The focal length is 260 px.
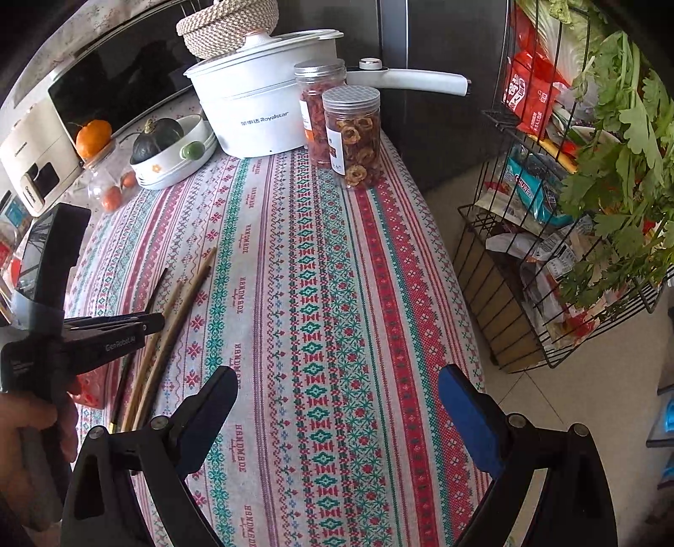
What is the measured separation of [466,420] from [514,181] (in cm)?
34.8

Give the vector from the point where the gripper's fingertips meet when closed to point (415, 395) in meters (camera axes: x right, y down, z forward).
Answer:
(0.056, 0.037, 0.046)

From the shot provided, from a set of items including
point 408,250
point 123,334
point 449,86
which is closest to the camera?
point 123,334

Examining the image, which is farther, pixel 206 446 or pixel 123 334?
pixel 123 334

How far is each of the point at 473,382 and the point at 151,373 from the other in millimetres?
290

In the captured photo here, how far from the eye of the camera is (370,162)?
0.852 feet

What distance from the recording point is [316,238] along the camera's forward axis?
10.30 inches

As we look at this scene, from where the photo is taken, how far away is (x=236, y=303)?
9.24 inches

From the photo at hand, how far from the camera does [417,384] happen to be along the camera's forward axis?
0.18 metres

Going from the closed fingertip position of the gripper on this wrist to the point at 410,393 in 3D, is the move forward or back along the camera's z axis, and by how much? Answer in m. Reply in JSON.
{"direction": "forward", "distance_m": 0.048}

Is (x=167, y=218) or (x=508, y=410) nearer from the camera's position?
(x=167, y=218)

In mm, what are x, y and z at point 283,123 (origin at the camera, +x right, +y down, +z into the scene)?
(-73, -229, 283)

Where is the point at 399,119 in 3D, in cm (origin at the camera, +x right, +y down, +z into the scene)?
(12.5, -36.5, 43.6)

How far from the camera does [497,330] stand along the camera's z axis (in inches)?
15.63

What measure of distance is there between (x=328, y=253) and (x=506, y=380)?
0.48 meters

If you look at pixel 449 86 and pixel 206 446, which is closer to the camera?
pixel 206 446

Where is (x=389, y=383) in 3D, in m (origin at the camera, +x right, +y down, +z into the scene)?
(0.038, 0.065, 0.185)

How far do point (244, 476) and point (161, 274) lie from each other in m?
0.24

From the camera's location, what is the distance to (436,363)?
0.18 meters

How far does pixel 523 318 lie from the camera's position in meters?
0.31

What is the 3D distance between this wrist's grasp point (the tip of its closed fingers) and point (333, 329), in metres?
0.08

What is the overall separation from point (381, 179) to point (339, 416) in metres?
0.27

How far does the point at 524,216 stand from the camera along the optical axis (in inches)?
9.84

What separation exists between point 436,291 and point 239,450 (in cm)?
21.2

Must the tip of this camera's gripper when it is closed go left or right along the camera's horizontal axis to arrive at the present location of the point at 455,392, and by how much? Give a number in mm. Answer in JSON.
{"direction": "right", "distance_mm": 47}

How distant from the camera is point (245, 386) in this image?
196 mm

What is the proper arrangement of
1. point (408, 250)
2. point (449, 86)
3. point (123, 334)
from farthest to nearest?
point (449, 86)
point (408, 250)
point (123, 334)
